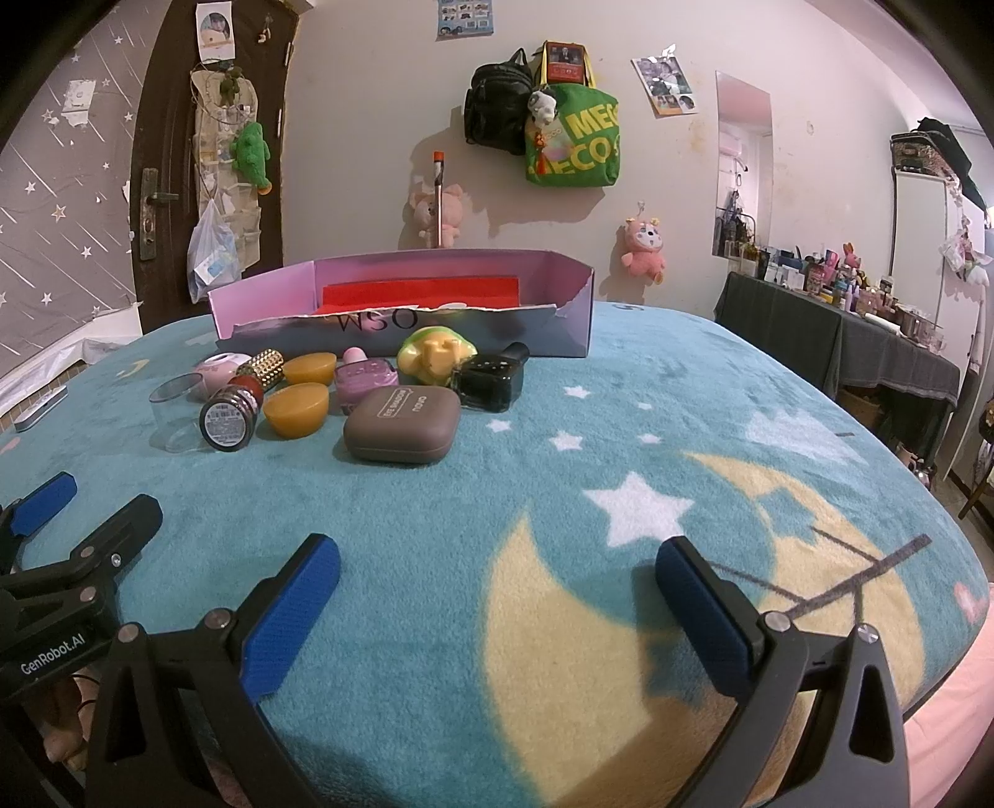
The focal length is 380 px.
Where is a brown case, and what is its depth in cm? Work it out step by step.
Pixel: (409, 422)
Edges: (346, 421), (456, 426)
Size in the image = √((456 − 346)² + (426 − 421)²) = 110 px
Real size ≈ 4.8 cm
Depth = focal length × real size / size in the image = 380 × 4.8 / 110 = 16.6 cm
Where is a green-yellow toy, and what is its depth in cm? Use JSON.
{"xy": [250, 153], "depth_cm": 76.1}
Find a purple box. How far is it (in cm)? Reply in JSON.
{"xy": [267, 309], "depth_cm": 33.5}
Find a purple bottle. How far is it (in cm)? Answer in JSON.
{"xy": [357, 380], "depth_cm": 19.4}
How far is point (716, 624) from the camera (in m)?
0.068
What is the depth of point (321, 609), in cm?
9.1
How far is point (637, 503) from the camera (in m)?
0.137
